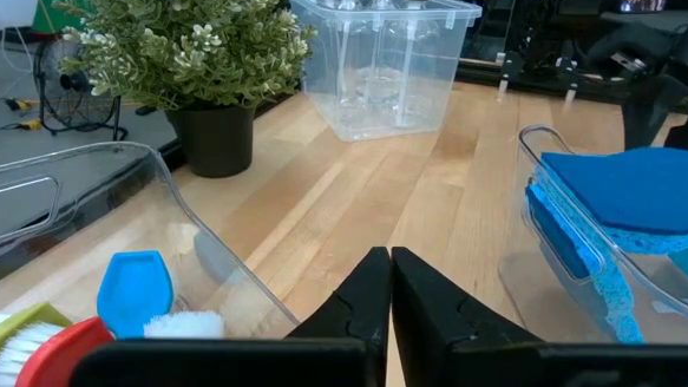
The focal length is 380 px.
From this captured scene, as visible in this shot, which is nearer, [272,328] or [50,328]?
[50,328]

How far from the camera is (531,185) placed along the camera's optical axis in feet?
0.722

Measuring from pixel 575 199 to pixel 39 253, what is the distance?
0.366 meters

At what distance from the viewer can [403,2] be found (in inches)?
18.03

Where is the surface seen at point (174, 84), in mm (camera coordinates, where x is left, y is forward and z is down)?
(134, 305, -86)

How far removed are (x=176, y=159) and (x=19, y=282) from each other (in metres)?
0.180

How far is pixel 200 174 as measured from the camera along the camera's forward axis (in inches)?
15.72

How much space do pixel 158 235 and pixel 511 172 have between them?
361mm

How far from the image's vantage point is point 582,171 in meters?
0.200

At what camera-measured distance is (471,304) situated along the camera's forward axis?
0.070 m

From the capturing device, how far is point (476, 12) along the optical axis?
16.65 inches

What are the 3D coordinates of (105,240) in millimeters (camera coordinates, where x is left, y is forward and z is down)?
(192, 311, 38)

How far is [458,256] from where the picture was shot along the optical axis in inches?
12.03

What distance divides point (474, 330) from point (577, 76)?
2.428 feet

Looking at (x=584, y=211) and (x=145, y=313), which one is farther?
(x=145, y=313)

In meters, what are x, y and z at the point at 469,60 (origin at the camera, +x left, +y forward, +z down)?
(-0.250, 0.756, -0.264)

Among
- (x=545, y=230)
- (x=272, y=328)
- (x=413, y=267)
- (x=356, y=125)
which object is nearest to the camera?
(x=413, y=267)

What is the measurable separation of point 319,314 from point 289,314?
7.68 inches

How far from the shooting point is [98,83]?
0.286m

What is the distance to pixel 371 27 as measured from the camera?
39.5cm

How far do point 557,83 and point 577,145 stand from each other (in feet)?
0.681

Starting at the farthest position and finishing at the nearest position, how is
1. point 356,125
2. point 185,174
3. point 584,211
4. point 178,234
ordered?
point 356,125 → point 185,174 → point 178,234 → point 584,211

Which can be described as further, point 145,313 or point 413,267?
point 145,313
